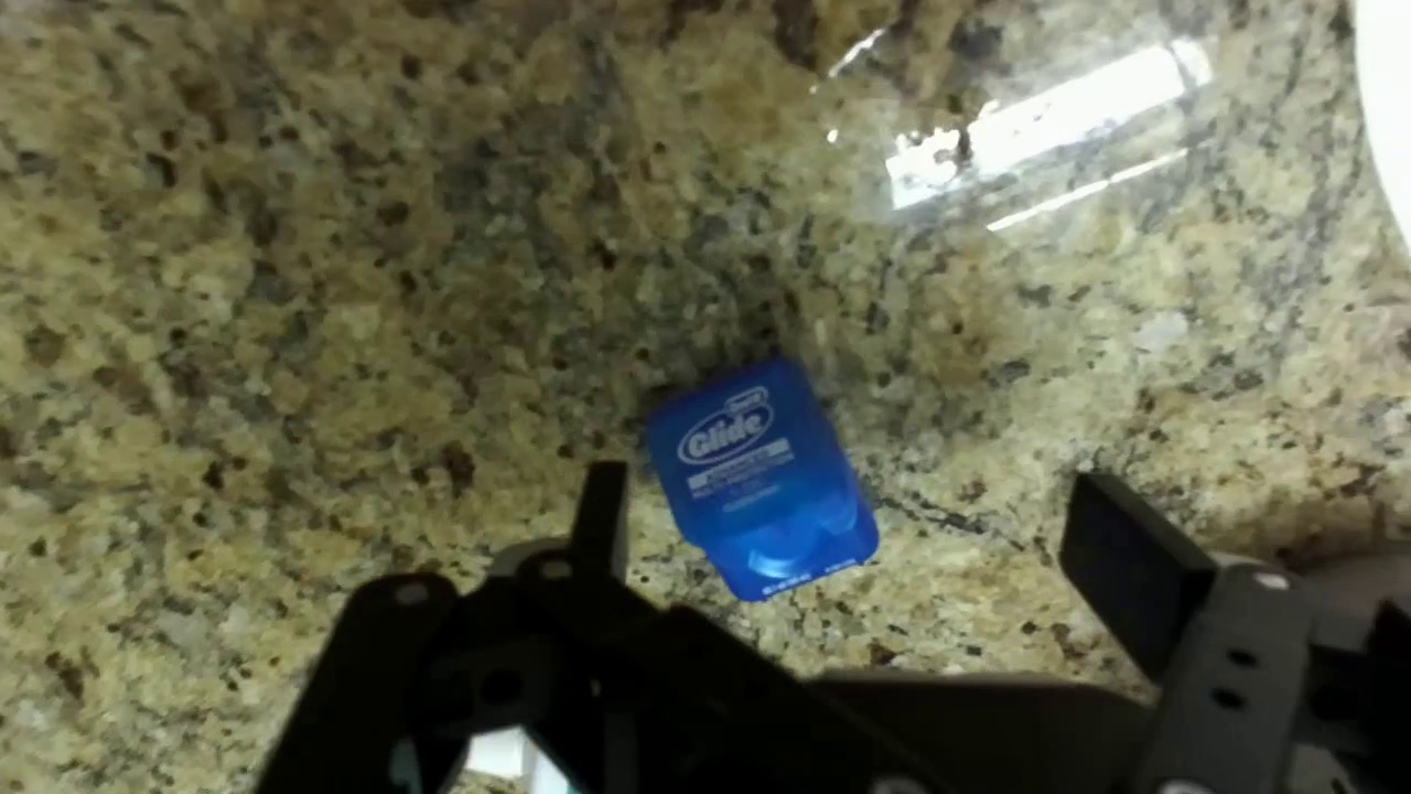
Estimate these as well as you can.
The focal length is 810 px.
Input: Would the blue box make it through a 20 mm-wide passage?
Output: No.
